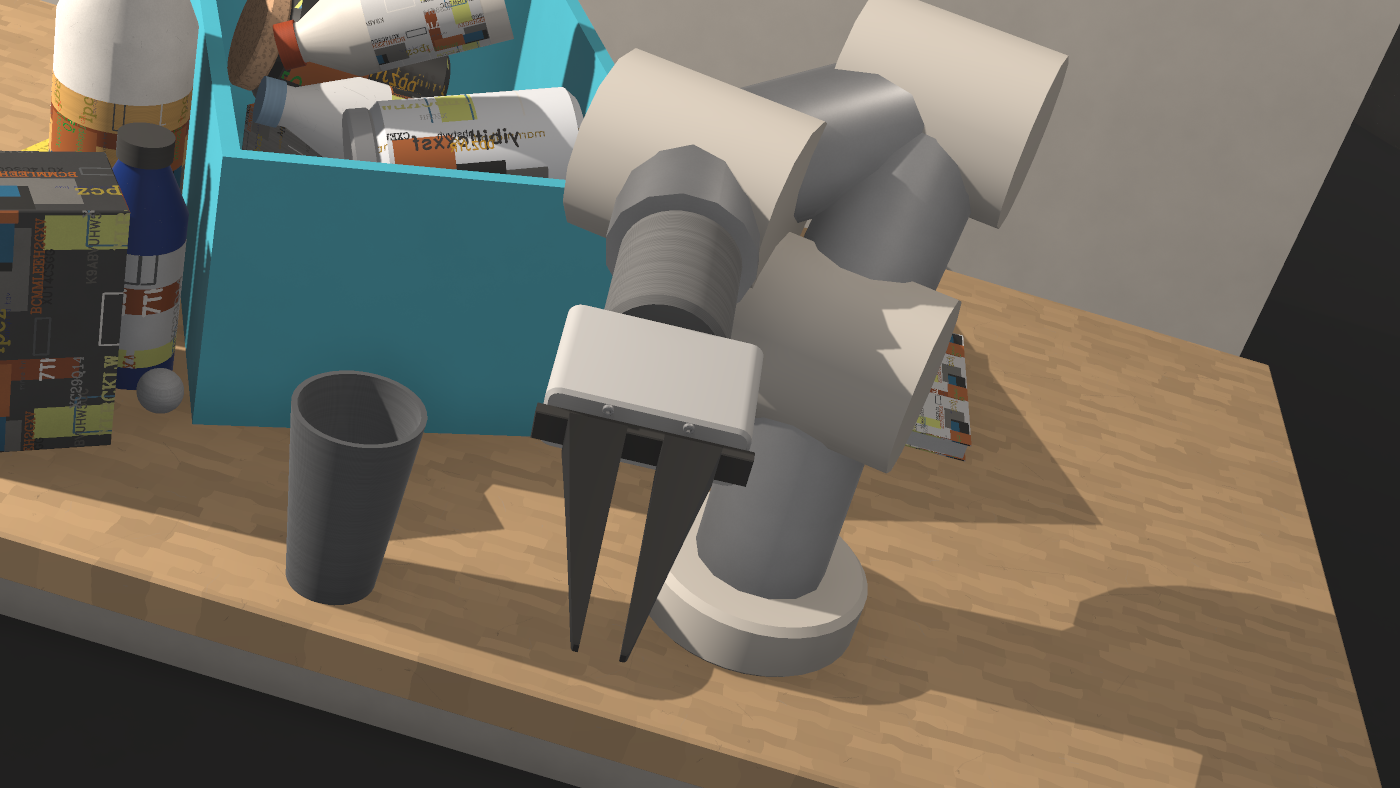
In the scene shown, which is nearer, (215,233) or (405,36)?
(215,233)

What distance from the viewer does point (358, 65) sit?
3.660ft

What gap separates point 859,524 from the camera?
1068mm

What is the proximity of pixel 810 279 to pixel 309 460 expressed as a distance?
0.257 meters

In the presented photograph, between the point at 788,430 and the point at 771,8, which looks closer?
the point at 788,430

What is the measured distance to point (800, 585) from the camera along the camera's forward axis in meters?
0.926

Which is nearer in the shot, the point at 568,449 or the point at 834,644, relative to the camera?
the point at 568,449

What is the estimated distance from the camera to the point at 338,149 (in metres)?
1.103

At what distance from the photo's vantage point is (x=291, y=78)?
1.152m

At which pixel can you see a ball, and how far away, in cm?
(160, 390), 97.2 cm

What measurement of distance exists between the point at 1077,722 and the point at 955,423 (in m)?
0.270

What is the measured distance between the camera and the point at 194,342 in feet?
3.268

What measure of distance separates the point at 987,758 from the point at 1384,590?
1.960 metres

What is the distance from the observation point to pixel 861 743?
0.901 meters

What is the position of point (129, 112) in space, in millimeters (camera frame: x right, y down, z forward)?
(-316, -156, 967)

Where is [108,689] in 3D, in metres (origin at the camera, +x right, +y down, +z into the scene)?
(-0.628, 0.314, 1.850)

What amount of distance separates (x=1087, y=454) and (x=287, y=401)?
0.549 m

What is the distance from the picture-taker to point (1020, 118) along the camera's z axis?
0.859 m
